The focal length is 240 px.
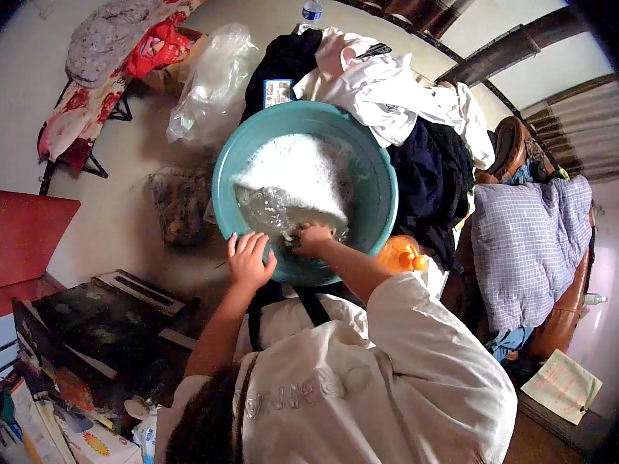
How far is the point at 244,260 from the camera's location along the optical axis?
1.451ft

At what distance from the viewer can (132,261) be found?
1.01 metres

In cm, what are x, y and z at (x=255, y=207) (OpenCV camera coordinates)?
(-12.9, -6.0, 56.2)

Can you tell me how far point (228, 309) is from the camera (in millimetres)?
413

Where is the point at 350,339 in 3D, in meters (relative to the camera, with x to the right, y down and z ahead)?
(0.053, 0.135, 0.274)

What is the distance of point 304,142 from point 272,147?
89 mm

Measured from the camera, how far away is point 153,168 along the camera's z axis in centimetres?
106.9

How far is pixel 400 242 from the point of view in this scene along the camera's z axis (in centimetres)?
52.0

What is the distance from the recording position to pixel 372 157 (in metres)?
0.56

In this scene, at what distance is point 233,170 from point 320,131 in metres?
0.24

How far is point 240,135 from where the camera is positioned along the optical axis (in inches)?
18.72

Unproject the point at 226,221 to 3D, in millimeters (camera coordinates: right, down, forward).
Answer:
(-172, -23, 474)

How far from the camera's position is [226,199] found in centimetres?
49.1

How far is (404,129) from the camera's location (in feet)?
1.64

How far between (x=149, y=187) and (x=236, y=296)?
0.98m

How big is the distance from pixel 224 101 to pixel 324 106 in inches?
16.00

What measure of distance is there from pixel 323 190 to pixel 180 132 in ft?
2.08
